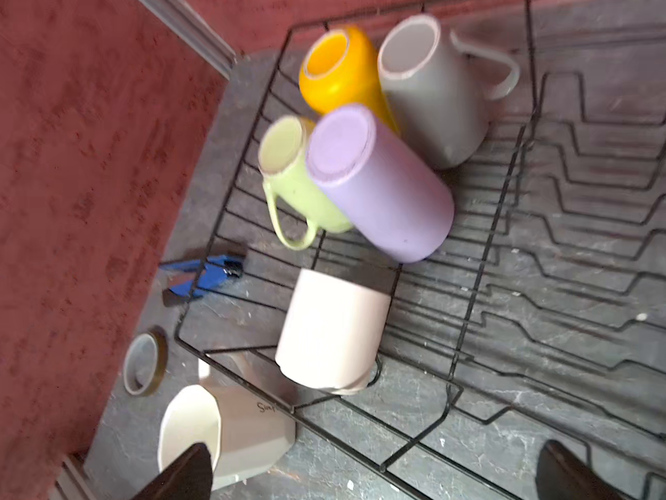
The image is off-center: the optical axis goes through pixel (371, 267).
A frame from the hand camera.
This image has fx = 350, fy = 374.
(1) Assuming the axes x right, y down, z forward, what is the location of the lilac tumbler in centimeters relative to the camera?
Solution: (-0.2, -5.9, 22.9)
